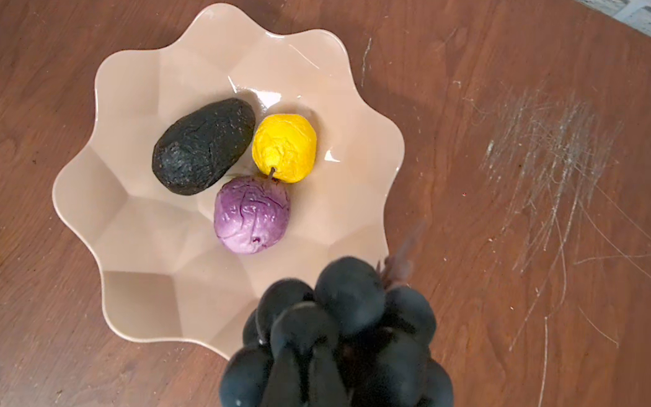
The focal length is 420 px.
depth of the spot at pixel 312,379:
3.4 inches
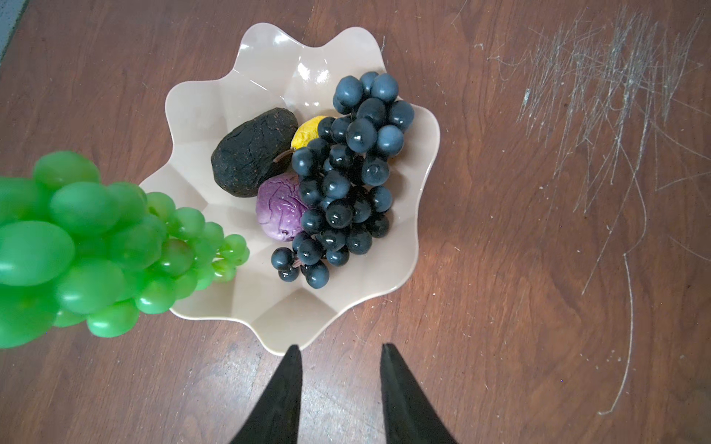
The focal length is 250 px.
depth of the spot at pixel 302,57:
9.1 inches
